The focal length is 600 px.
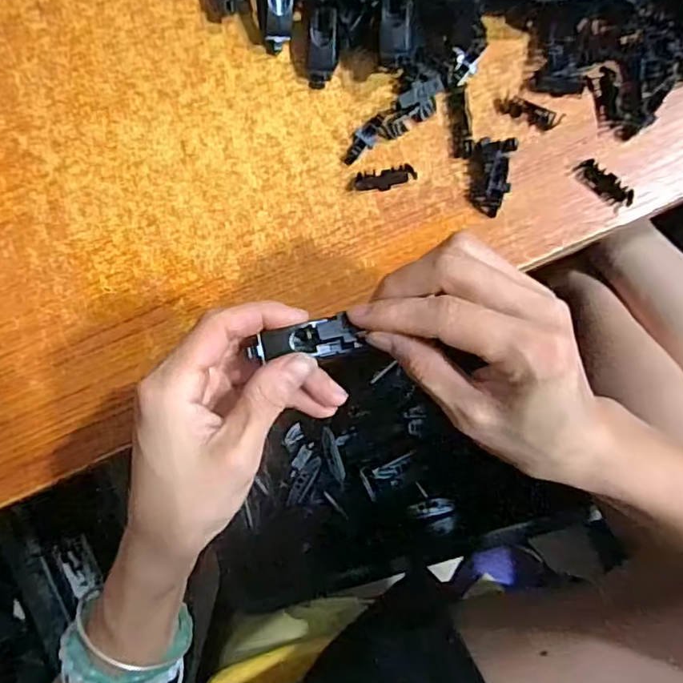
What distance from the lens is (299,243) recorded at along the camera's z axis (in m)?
0.356

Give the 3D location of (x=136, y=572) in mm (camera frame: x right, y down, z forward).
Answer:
(-90, 100, 257)

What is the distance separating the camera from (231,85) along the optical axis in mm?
363

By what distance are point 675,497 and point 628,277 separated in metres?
0.294

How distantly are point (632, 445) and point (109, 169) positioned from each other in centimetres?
31.9

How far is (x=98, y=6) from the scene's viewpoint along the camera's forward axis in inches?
14.46

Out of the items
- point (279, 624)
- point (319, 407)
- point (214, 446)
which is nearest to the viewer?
point (214, 446)

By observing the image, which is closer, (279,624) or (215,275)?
(215,275)

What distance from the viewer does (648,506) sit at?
26.7 centimetres

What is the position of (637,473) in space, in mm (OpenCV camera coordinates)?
(127, 57, 268)

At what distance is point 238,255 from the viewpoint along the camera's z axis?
354 mm

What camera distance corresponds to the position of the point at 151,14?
0.368 meters

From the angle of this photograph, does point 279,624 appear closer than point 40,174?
No

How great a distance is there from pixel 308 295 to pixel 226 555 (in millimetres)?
455

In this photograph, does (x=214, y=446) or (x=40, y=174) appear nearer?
(x=214, y=446)

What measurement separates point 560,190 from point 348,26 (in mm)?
157

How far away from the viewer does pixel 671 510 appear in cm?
26.6

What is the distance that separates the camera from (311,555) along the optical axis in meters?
0.708

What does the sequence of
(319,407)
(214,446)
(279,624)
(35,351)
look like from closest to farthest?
(214,446) → (319,407) → (35,351) → (279,624)

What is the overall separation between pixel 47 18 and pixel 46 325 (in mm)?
194

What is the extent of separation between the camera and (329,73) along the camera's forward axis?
36.0 centimetres

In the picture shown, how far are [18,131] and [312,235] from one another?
19.3 cm

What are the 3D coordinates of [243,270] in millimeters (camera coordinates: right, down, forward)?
(-59, -42, 354)
